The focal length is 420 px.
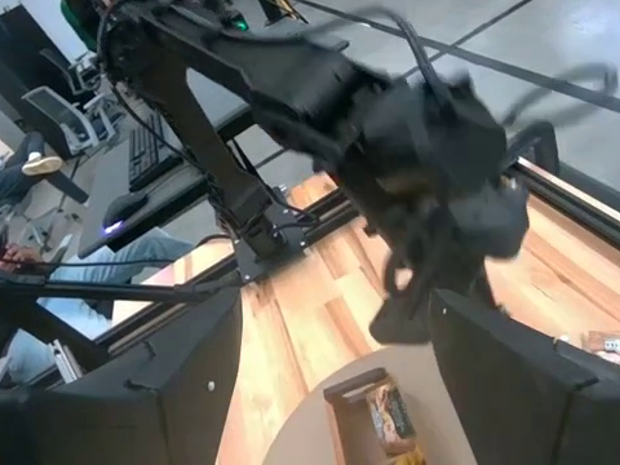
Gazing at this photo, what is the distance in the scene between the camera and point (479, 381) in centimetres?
8.4

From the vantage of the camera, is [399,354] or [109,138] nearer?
[399,354]

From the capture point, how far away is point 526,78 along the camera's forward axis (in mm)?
2193

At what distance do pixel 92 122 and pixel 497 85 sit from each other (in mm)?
3165

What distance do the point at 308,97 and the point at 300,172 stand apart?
2.148m

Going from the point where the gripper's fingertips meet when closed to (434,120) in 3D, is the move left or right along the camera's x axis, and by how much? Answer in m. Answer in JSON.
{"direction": "right", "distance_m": 0.065}

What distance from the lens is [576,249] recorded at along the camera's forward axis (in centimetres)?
48.9

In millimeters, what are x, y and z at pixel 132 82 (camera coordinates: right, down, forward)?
(-190, -161, 442)

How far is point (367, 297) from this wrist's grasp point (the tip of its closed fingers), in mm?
477

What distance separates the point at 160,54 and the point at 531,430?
47.6 cm

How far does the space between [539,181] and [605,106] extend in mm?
1634

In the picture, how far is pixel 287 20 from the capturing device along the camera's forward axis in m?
1.207

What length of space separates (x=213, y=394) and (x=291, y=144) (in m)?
0.249

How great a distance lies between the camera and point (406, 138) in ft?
0.827

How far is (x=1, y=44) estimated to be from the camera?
4051 millimetres

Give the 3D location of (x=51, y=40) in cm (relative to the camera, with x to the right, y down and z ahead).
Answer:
(-274.5, -203.2, 433.4)

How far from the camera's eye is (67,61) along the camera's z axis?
4.445 m

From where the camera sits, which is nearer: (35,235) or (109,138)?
(35,235)

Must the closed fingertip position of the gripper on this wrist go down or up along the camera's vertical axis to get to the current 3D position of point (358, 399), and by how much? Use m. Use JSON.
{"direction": "down", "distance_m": 0.149}

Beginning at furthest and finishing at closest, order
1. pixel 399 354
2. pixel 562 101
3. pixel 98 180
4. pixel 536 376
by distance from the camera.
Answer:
pixel 562 101 → pixel 98 180 → pixel 399 354 → pixel 536 376

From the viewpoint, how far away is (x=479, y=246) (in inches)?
11.87

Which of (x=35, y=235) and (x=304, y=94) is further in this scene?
(x=35, y=235)

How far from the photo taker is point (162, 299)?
0.674m

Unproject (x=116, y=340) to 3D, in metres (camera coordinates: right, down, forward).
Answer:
(-0.348, 0.194, 0.741)

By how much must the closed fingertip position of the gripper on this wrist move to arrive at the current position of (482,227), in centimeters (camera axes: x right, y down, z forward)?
(11.0, -2.2, 18.0)

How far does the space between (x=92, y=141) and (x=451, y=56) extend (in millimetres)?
2951

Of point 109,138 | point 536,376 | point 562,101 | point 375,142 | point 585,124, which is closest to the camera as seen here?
point 536,376
